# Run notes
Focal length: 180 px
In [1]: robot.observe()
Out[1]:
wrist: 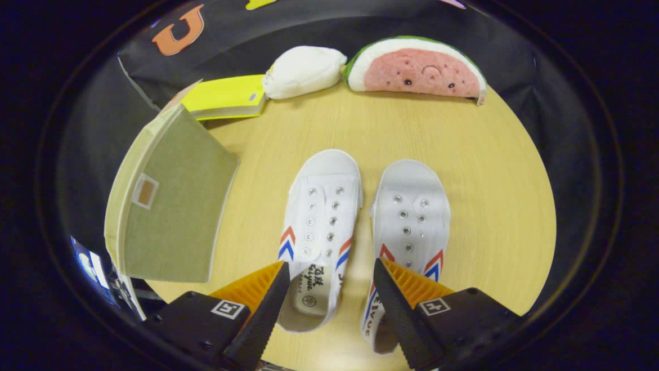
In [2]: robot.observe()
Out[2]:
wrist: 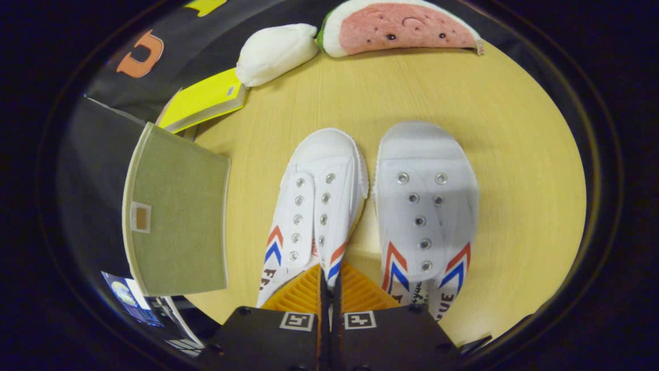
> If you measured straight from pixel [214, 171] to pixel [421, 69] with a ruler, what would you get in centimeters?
~36.7 cm
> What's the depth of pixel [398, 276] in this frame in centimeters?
~10.8 cm
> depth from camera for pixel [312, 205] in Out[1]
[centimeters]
~18.7 cm
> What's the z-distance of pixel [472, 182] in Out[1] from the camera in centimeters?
~20.4 cm
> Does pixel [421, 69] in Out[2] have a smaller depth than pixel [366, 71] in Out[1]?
yes
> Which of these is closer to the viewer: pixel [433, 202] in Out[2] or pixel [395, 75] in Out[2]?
pixel [433, 202] in Out[2]
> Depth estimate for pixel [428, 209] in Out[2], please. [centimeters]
~11.6 cm
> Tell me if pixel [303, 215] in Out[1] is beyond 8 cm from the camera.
yes
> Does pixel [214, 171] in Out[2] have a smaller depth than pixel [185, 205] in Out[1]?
no
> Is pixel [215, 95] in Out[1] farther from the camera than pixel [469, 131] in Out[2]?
yes
